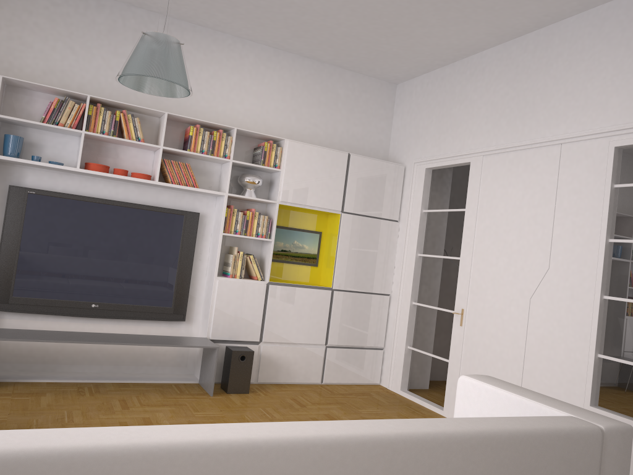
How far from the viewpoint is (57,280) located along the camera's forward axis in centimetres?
484

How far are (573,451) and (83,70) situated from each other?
16.2 ft

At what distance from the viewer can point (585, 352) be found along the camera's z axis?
3.91 m

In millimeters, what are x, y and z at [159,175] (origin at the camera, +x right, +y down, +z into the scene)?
(-1522, -484, 5304)

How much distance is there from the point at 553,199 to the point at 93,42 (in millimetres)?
4301

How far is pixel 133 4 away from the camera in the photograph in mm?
5223

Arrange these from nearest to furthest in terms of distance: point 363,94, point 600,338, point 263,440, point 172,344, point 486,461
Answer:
point 263,440 < point 486,461 < point 600,338 < point 172,344 < point 363,94

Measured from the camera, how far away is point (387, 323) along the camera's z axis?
6.13 m

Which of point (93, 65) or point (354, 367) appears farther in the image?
point (354, 367)

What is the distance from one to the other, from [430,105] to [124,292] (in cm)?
369

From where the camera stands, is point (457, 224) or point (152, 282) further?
point (457, 224)

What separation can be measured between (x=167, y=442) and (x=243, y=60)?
5.01 meters

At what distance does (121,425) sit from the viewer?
383 cm

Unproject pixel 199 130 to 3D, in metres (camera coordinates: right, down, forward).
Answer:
(-1.12, -0.92, 5.28)

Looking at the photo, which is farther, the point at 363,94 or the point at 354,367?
the point at 363,94

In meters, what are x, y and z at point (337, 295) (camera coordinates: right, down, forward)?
(0.22, 0.74, 5.84)

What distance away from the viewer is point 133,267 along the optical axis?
5.13 meters

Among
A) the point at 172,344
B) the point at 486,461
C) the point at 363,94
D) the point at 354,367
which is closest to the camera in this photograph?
the point at 486,461

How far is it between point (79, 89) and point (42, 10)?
75cm

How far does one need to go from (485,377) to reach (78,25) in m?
4.65

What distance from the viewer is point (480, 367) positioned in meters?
4.80

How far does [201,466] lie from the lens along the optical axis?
134 centimetres

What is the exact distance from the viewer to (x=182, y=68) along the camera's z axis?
334cm
